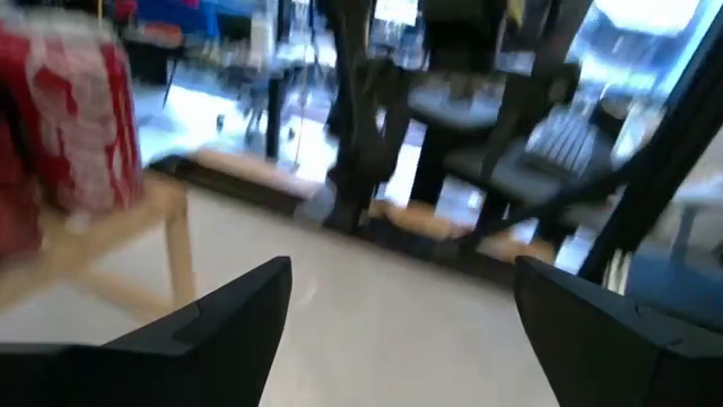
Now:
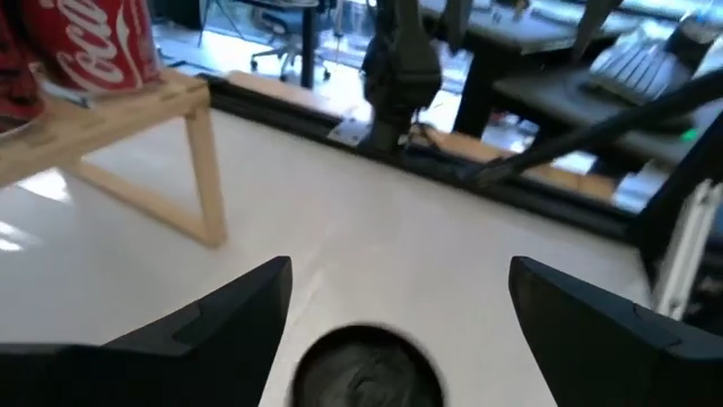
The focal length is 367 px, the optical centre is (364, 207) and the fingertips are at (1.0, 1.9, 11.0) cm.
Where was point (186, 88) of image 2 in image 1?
[168, 199]
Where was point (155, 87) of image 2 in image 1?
[141, 203]
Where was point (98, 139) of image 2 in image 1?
[90, 255]
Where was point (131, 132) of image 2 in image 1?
[118, 245]
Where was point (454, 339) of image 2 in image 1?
out of view
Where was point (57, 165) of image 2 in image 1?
[51, 283]
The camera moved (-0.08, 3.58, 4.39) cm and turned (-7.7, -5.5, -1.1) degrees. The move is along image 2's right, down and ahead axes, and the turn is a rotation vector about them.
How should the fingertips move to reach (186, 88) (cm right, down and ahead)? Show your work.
Same point in image 1: (168, 199)
Lens distortion: small
Without the rotation = (168, 199) rotated by (7.7, 5.5, 1.1) degrees = (210, 147)
Parallax in y = 147 - 88 = 59 px
Pixels from centre = 147 - 207 = -60 px
Depth = (focal length * move down - pixels from centre * move ahead) / parallax = (367 * 3.58 - (-60) * 4.39) / 59 = (1313.86 - (-263.4)) / 59 = 1577.26 / 59 = 26.7 cm
Right of the camera = (x - centre x) * depth / focal length = (186 - 364) * 26.7 / 367 = -12.9 cm
Down from the camera = (y - centre y) * depth / focal length = (88 - 207) * 26.7 / 367 = -8.7 cm
From the fingertips = (right, down, depth) - fingertips = (-12.9, -8.7, 26.7) - (1.0, 1.9, 11.0) = (-13.9, -10.6, 15.7) cm
Would the fingertips close on that exact spot? no
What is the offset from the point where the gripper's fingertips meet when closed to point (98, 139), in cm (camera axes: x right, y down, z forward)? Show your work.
Same point in image 1: (90, 255)
Lens distortion: small
Without the rotation = (90, 255) rotated by (7.7, 5.5, 1.1) degrees = (143, 199)
Parallax in y = 199 - 139 = 60 px
Pixels from centre = 199 - 207 = -8 px
Depth = (focal length * move down - pixels from centre * move ahead) / parallax = (367 * 3.58 - (-8) * 4.39) / 60 = (1313.86 - (-35.12)) / 60 = 1348.98 / 60 = 22.5 cm
Right of the camera ~ -16.5 cm
Down from the camera ~ -4.2 cm
From the fingertips = (right, down, depth) - fingertips = (-16.5, -4.2, 22.5) - (1.0, 1.9, 11.0) = (-17.5, -6.1, 11.5) cm
Would the fingertips close on that exact spot? no
